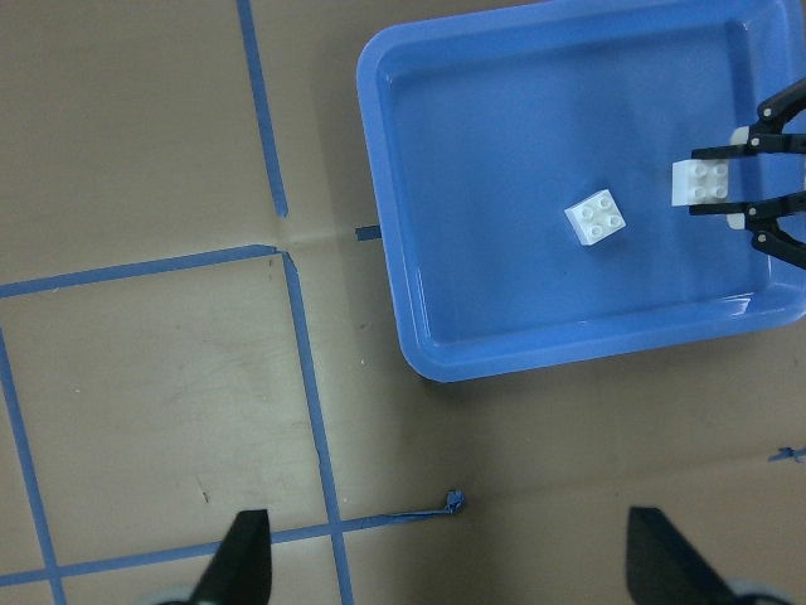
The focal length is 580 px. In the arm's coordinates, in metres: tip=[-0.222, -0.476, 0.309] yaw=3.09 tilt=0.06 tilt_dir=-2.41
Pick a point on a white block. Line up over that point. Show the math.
White block: pixel (595, 219)
Spot straight below the gripper: (410, 353)
Gap right in the image: about 0.144 m
Gap up in the image: about 0.099 m
Image right, in the arm's axes = (cos(yaw), sin(yaw)) = (cos(3.09), sin(3.09)) = (-0.999, 0.052)
Image up, in the arm's axes = (-sin(yaw), cos(yaw)) = (-0.052, -0.999)
Move = gap right * image right + gap up * image up = 0.144 * (-0.999, 0.052) + 0.099 * (-0.052, -0.999) = (-0.149, -0.091) m
New position = tip + move = (-0.222, -0.476) + (-0.149, -0.091) = (-0.371, -0.567) m
Length of the move = sqrt((-0.149)^2 + (-0.091)^2) = 0.175 m
Lined up before the move (within 0.02 m)? 0.175 >= 0.02, so no
